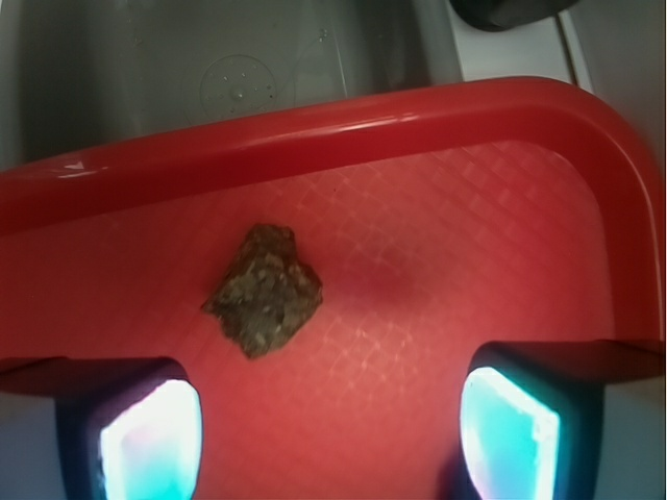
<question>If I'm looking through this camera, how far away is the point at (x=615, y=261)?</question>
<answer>0.126 m</answer>
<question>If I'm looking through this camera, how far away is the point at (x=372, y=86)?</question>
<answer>0.122 m</answer>
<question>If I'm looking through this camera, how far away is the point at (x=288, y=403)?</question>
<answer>0.122 m</answer>
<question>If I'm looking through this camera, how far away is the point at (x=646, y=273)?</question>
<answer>0.117 m</answer>
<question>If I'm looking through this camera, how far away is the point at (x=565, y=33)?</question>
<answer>0.125 m</answer>
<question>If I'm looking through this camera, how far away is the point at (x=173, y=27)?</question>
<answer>0.118 m</answer>
